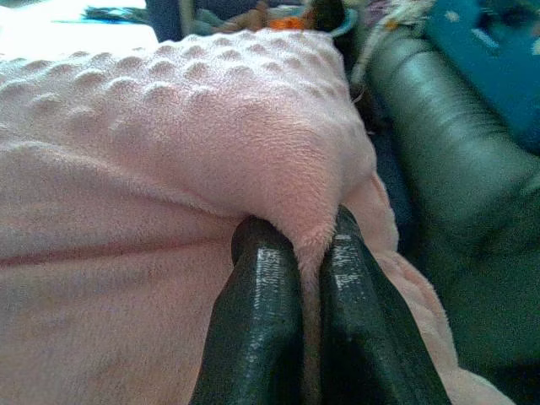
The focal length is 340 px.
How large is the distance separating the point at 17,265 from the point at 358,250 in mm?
91

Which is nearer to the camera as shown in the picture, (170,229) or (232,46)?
(170,229)

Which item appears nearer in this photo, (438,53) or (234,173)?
(234,173)

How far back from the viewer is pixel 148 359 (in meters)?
0.089

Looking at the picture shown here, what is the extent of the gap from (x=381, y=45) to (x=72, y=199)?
107.8cm

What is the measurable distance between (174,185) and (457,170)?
0.655 metres

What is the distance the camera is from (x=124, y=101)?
0.106m

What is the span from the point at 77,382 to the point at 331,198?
7.8cm

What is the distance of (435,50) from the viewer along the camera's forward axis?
855 mm

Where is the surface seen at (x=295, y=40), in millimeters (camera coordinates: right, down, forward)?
(12, -73, 155)

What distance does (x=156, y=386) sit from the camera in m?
0.086

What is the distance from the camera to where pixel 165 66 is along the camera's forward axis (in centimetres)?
12.2

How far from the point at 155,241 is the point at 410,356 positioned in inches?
2.84

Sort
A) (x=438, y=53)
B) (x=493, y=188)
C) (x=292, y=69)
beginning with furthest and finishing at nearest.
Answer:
(x=438, y=53) > (x=493, y=188) > (x=292, y=69)

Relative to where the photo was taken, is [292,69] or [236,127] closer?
[236,127]

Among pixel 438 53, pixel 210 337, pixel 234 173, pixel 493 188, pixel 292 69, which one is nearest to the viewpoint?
pixel 210 337

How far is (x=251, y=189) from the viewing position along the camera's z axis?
0.080m

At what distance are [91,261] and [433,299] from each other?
121 millimetres

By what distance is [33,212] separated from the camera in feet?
0.315

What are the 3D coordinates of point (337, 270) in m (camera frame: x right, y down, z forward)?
(0.013, 0.013, 0.064)

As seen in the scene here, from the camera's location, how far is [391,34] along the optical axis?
0.981 meters

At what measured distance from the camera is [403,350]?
0.057 m

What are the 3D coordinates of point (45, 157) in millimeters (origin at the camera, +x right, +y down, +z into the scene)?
(-65, -13, 99)
